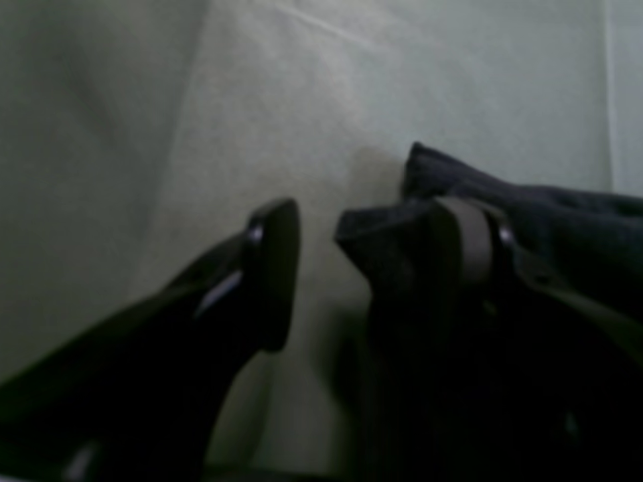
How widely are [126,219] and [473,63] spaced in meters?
0.20

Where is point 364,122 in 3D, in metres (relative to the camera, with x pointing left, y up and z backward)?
(-0.022, 0.060, -0.184)

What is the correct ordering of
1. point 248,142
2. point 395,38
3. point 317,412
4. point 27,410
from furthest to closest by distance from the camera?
point 395,38 → point 248,142 → point 317,412 → point 27,410

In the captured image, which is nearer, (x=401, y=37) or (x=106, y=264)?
(x=106, y=264)

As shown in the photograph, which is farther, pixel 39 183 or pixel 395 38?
pixel 395 38

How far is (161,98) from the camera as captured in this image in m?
0.17

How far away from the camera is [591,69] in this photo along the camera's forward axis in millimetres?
214

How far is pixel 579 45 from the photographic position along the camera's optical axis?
21.8 cm

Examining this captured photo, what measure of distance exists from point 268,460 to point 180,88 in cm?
16.4

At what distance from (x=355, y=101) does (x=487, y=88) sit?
8.1cm

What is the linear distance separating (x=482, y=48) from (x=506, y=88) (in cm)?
2.9

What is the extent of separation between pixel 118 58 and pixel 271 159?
0.08 m

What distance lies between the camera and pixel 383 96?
0.19 metres

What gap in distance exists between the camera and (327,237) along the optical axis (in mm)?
166

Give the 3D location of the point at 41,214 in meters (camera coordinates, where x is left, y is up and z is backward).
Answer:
(0.108, 0.010, -0.156)

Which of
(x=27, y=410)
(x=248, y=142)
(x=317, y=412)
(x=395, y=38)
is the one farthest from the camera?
(x=395, y=38)

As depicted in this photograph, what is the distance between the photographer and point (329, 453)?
0.468 ft

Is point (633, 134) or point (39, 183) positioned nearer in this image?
point (39, 183)

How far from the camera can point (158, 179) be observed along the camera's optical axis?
0.17m

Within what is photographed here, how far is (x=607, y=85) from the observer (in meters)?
0.21

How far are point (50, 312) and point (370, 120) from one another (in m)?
0.16

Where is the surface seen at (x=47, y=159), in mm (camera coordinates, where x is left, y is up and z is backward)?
(110, 33, -162)

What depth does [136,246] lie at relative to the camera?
15.7 cm
